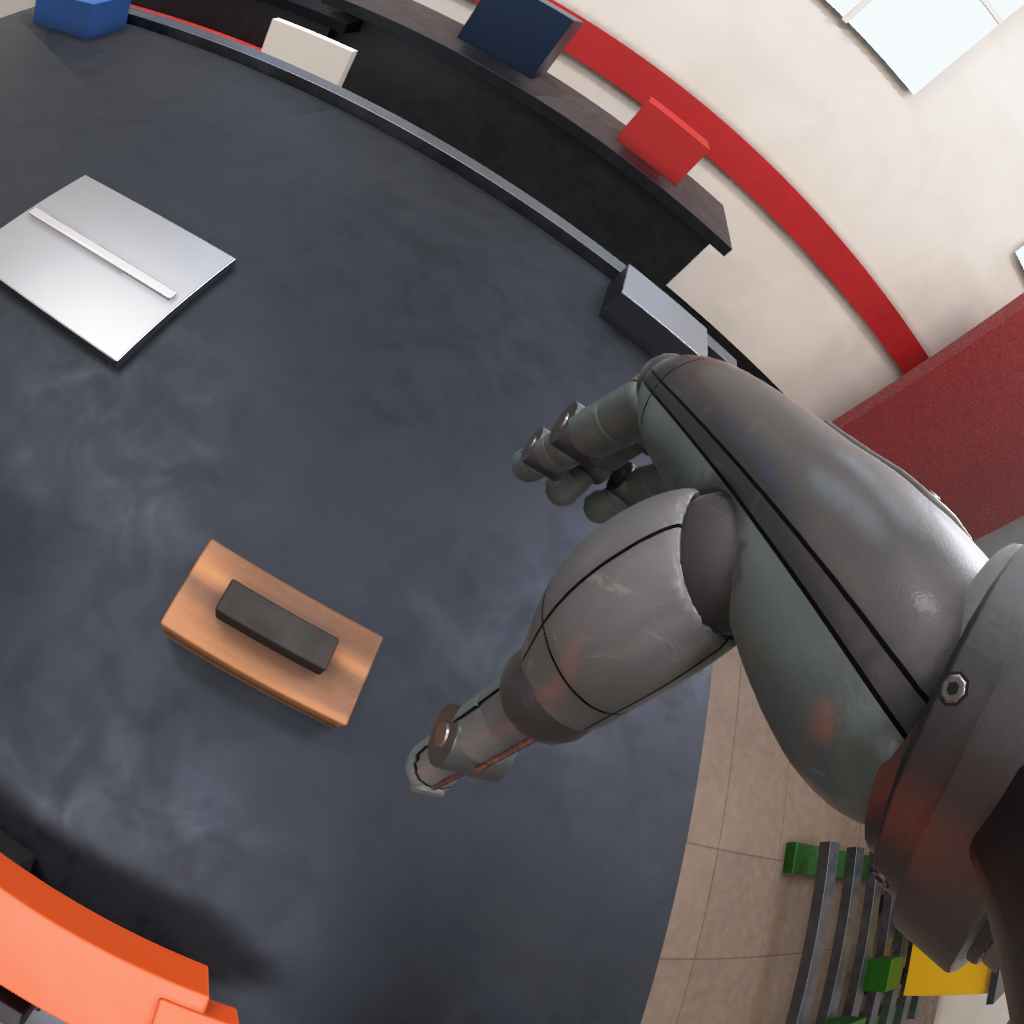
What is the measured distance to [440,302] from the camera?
1.967 feet

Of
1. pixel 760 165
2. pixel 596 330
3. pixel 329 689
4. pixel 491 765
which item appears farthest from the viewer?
pixel 760 165

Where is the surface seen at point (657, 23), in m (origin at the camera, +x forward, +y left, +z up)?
(1.623, -0.664, 2.230)

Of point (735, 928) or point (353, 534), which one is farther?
point (735, 928)

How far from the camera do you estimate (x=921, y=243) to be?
1963 mm

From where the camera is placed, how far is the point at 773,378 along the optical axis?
9.725 feet

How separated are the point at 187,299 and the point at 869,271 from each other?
121.73 inches

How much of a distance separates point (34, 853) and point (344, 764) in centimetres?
24.5

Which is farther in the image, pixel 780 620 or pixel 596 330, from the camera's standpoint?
pixel 596 330

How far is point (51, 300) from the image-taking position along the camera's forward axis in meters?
0.327

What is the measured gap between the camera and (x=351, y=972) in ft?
0.869

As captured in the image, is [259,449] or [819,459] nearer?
[819,459]

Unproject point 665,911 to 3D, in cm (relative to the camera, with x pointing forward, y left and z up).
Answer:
(40.7, -15.3, -39.7)

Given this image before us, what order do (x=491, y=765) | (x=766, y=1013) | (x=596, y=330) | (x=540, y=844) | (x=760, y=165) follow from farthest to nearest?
1. (x=760, y=165)
2. (x=766, y=1013)
3. (x=596, y=330)
4. (x=540, y=844)
5. (x=491, y=765)

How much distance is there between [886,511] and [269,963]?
0.419 m

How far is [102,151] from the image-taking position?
420 mm

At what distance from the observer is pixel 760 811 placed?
1618 millimetres

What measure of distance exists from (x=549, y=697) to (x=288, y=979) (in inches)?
13.91

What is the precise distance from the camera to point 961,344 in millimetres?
1949

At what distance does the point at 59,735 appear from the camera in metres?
0.238

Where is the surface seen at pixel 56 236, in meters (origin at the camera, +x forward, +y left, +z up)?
(0.346, 0.465, 0.281)

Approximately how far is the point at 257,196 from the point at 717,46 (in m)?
2.412

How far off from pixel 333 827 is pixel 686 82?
286.2 centimetres
